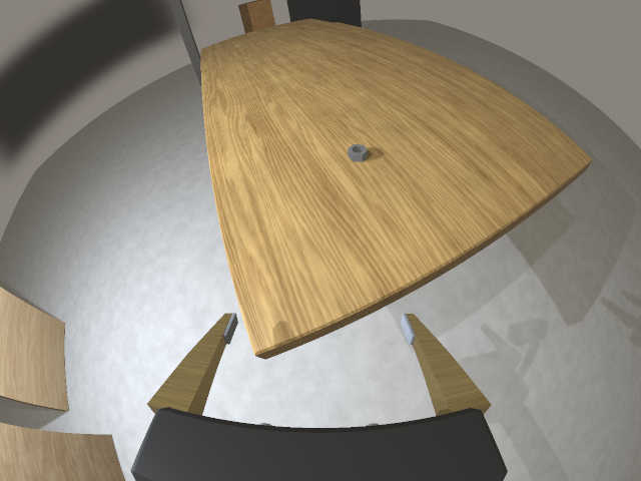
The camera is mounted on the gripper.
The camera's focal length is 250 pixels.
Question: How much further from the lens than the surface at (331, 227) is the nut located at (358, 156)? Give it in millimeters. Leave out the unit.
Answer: 37

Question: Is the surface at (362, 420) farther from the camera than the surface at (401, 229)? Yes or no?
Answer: yes

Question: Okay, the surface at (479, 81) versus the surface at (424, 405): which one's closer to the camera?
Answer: surface at (479, 81)

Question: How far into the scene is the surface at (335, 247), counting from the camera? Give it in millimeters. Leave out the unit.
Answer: 213

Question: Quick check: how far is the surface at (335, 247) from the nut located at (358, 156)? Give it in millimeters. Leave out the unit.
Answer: 111

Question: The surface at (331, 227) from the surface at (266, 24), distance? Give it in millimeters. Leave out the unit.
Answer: 2372

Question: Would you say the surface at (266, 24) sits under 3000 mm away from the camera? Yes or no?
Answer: yes

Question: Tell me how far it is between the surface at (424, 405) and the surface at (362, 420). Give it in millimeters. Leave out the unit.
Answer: 191

